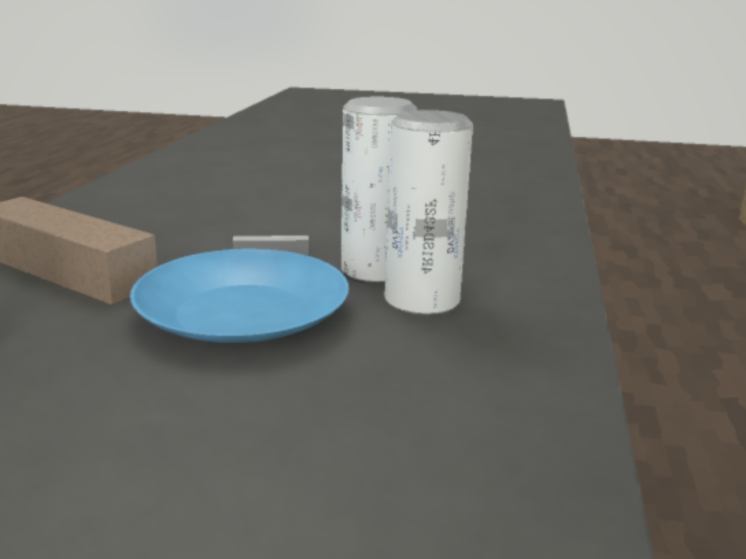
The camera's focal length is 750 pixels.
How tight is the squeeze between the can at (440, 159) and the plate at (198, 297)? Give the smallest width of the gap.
28 mm
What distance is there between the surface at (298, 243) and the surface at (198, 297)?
116 mm
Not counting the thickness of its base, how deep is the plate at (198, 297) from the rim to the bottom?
18 mm
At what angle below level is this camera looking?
23°
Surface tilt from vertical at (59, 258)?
0°
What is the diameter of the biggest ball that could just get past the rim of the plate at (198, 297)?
142 mm
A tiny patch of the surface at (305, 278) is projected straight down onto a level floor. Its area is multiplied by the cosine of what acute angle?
31°
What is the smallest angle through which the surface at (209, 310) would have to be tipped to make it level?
0°
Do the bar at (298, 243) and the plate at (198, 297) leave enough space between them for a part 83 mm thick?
no
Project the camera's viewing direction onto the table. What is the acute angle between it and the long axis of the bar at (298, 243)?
84°
